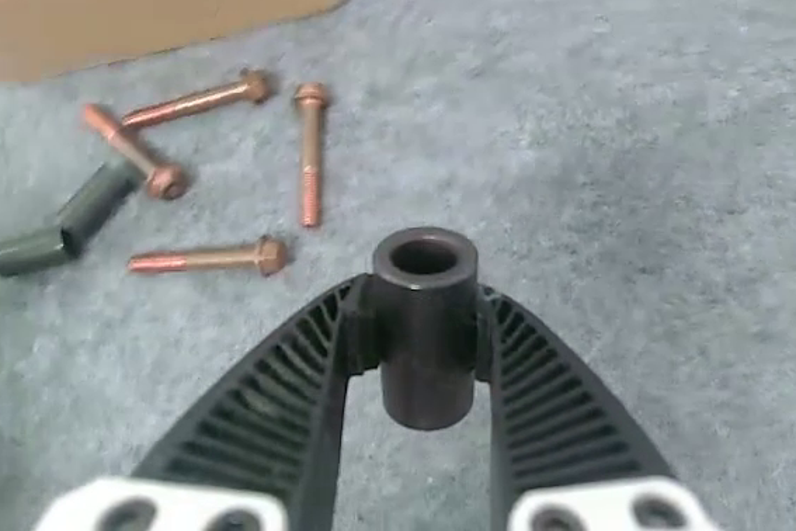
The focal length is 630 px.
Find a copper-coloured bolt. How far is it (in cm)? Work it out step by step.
Location: (253, 87)
Endpoints: (129, 112), (269, 83)
Size in the image = √((269 − 129)² + (112 − 83)²) = 143 px
Physical size ≈ 7.3 cm
Depth = focal length × physical size ÷ size in the image = 630 × 7.3 ÷ 143 = 32.2 cm
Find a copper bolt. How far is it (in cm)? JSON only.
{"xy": [166, 179], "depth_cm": 30.9}
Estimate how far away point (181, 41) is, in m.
0.346
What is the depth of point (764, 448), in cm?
28.4
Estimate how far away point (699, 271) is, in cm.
31.0
